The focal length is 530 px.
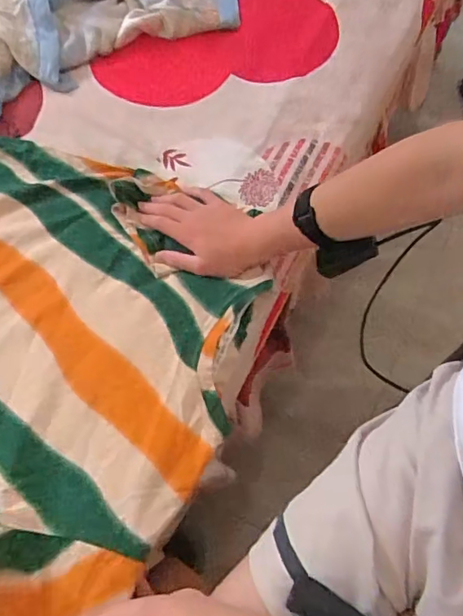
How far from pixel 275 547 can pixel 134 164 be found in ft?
1.692

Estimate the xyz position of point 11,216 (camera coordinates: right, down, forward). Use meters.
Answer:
(-0.287, -0.121, 0.704)

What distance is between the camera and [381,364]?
1.174 metres

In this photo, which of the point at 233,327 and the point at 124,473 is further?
the point at 233,327

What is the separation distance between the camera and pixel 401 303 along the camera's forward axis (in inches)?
46.21

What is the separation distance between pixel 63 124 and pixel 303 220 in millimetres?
403

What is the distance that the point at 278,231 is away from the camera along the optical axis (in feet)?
1.983

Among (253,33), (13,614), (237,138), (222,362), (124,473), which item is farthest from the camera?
(253,33)

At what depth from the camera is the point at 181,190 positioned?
2.370 feet

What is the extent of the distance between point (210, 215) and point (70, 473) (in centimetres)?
33.6

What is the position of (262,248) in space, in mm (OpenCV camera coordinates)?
(37, -70, 618)

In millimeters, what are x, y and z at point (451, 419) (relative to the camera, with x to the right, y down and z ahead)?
(210, 106, 500)

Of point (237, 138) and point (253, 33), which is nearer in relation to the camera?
point (237, 138)

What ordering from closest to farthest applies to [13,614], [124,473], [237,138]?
1. [13,614]
2. [124,473]
3. [237,138]

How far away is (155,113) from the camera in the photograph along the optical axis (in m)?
0.760

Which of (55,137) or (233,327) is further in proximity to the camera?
(55,137)

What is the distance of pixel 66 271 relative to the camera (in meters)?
0.661

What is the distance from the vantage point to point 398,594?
450 mm

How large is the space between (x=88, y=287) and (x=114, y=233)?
85 mm

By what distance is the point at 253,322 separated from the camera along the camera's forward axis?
649 mm

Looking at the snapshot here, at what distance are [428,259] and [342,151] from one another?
50.9cm

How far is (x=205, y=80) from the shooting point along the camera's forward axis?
88.5cm
